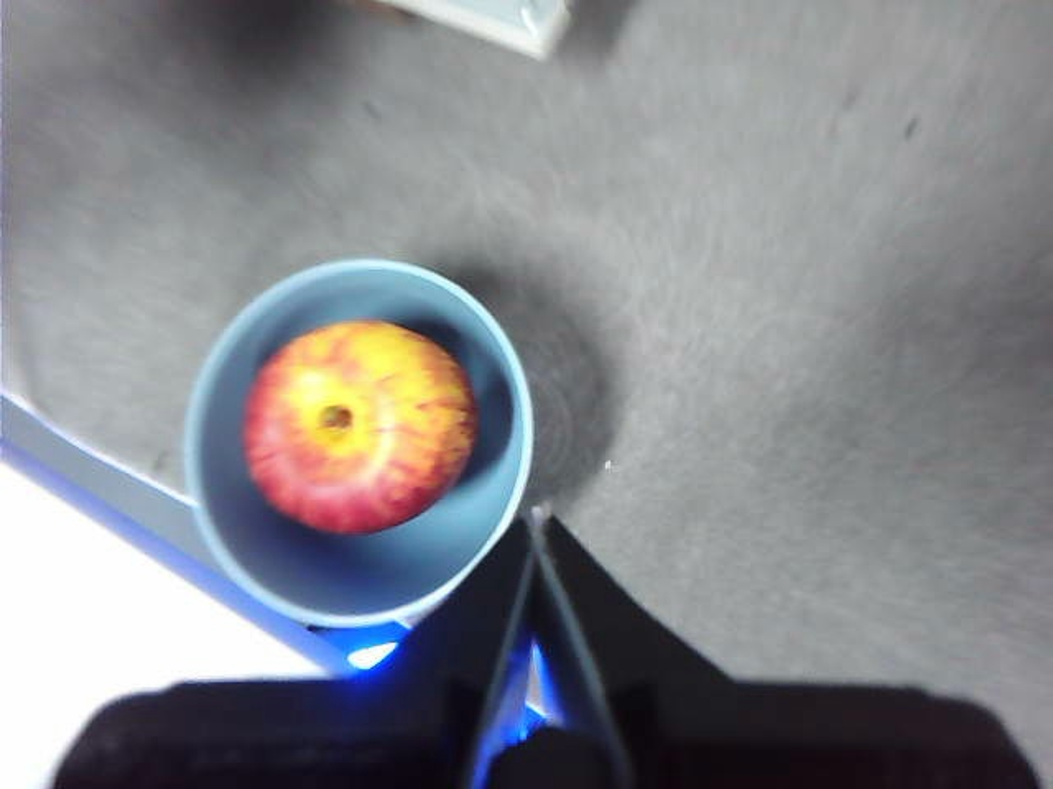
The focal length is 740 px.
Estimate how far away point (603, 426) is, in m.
0.285
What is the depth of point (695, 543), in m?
0.273
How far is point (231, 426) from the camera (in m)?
0.265
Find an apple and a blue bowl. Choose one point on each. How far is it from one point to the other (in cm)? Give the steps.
Apple: at (359, 410), depth ≈ 23.5 cm
Blue bowl: at (323, 579), depth ≈ 25.8 cm
Difference in the image plane ≈ 6.2 cm
Depth difference = 25.8 - 23.5 = 2.3 cm
Distance = sqrt(difference in the image plane^2 + depth difference^2) = sqrt(6.2^2 + 2.3^2) = 6.6 cm
